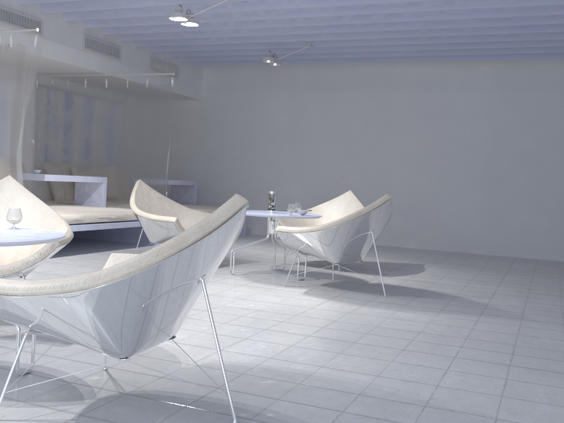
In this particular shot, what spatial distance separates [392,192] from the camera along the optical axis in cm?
933

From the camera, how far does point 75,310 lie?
198 cm

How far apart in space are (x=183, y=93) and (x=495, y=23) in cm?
476

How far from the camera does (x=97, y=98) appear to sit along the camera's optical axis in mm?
8027

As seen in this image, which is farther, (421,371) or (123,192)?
(123,192)

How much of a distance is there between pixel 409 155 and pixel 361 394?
6907 mm

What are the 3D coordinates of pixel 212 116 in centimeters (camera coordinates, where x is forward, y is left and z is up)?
(1033, 106, 146)

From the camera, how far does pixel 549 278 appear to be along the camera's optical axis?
673cm

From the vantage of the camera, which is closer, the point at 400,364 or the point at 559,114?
the point at 400,364

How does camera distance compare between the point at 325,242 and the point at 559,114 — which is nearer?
the point at 325,242

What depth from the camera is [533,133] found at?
28.4 ft

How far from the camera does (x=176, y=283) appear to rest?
83.6 inches

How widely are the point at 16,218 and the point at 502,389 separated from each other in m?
2.20

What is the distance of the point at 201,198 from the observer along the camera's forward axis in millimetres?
10431

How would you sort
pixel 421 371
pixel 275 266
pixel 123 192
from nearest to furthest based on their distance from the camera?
pixel 421 371
pixel 275 266
pixel 123 192

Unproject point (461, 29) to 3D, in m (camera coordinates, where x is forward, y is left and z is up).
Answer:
(7.15, -1.90, 1.93)

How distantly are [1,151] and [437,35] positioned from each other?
14.9 ft

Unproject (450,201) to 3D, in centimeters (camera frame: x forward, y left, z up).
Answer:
(905, -224, 14)

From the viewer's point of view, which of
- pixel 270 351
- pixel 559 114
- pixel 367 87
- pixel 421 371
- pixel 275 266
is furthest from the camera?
pixel 367 87

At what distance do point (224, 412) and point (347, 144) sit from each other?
24.6 feet

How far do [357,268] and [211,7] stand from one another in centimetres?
282

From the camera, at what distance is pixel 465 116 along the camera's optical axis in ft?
29.4

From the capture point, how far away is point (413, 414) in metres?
2.44
